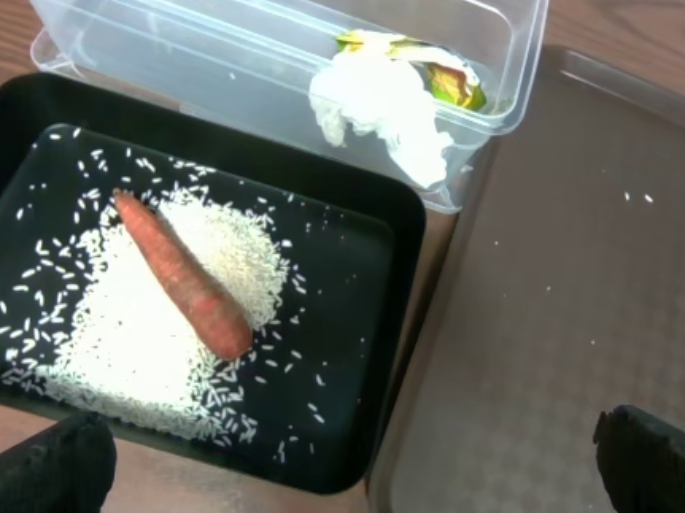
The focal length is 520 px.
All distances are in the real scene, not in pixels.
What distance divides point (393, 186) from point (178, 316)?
0.507 feet

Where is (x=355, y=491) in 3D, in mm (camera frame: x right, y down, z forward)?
(7, 134, 293)

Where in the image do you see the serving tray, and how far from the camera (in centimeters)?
(666, 332), 35.4 centimeters

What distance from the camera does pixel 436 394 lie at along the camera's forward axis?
0.32 metres

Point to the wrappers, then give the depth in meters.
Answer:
(372,102), 0.313 meters

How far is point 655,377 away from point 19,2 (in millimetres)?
534

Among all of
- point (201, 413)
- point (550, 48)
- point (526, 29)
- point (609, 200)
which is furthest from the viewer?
point (550, 48)

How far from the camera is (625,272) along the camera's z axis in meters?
0.37

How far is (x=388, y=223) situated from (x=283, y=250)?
7.4cm

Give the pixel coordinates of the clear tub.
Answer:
(158, 38)

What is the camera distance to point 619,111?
0.42 m

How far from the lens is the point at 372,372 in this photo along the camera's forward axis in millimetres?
314

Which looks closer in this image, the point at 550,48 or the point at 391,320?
the point at 391,320

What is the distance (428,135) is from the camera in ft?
1.03

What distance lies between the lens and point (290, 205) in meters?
0.35

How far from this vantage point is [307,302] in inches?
12.97

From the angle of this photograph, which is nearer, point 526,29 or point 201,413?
point 201,413

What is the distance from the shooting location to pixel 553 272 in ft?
1.18

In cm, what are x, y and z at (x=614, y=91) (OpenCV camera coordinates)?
(23.0, -14.0, 42.9)

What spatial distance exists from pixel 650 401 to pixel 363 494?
0.20 m

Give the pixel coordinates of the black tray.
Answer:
(387, 332)
